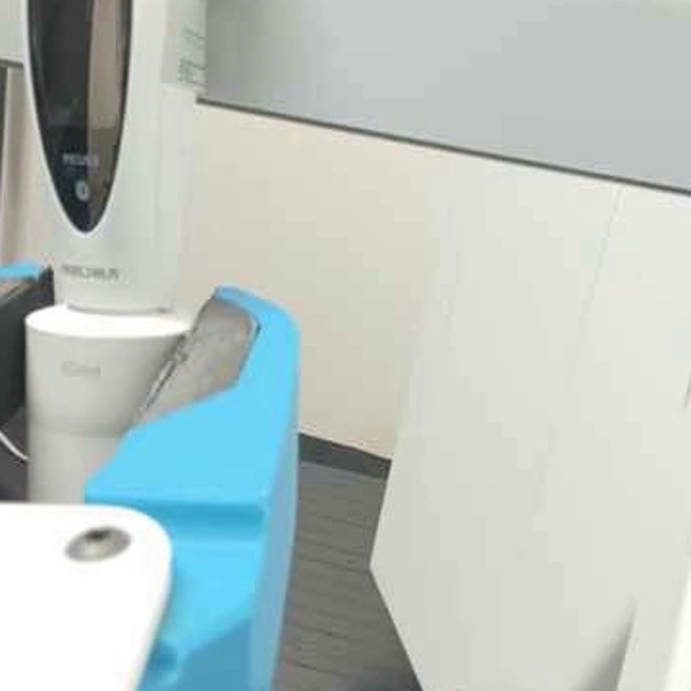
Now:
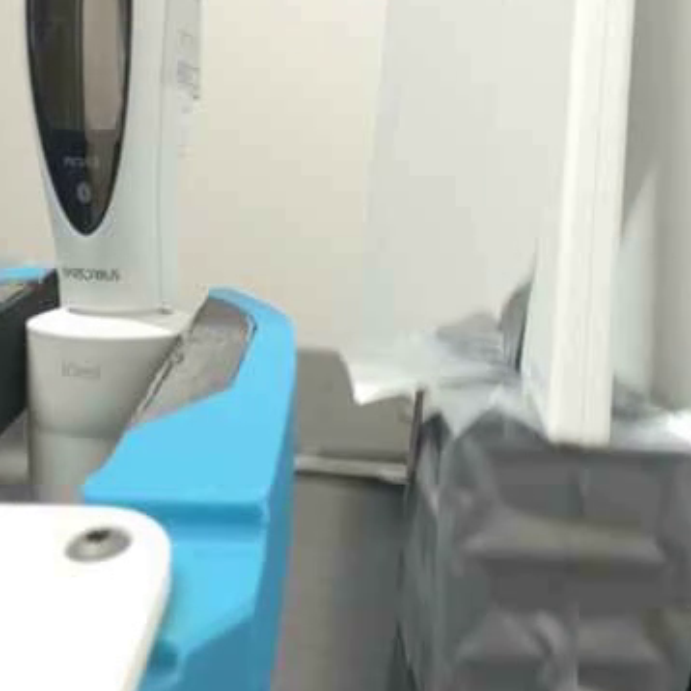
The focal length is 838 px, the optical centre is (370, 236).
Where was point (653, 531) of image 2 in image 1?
out of view
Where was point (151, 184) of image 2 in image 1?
moved
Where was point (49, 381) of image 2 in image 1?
moved
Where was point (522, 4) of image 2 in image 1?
[622, 302]
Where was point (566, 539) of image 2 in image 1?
out of view
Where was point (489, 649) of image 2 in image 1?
out of view
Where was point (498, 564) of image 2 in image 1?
out of view
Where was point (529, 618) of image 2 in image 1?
out of view
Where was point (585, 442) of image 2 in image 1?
out of view
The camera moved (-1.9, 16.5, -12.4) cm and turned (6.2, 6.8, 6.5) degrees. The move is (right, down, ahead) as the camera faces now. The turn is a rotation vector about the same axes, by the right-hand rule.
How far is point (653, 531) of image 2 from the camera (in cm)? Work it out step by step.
Match in image 1: out of view, so can't triangulate
Depth ≈ 28.6 cm
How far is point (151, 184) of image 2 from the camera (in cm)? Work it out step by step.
Match in image 1: it moved, so can't triangulate
Depth ≈ 12.3 cm
